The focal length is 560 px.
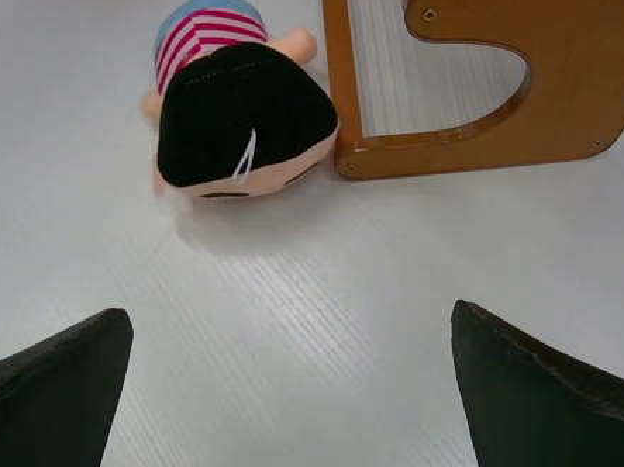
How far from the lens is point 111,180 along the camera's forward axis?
424 mm

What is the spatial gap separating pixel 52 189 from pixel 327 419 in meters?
0.270

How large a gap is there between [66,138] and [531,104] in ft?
1.134

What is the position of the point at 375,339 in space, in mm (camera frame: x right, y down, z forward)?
(41, 68, 356)

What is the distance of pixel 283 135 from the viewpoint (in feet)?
1.103

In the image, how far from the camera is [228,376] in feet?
1.163

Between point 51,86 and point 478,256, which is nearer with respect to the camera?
point 478,256

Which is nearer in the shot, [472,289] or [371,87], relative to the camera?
[472,289]

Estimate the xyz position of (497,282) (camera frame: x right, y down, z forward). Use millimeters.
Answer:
(122, 32, 364)

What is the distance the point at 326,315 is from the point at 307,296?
0.018 meters

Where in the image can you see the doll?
[238, 123]

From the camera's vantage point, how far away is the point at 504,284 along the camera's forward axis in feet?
1.190

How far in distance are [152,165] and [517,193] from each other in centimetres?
26.9

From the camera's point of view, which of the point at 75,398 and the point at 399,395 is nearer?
the point at 75,398

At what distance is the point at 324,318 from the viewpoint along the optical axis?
36.4 centimetres

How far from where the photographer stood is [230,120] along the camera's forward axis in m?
0.325

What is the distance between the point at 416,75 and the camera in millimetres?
435

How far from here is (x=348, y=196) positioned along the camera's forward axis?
0.400 metres
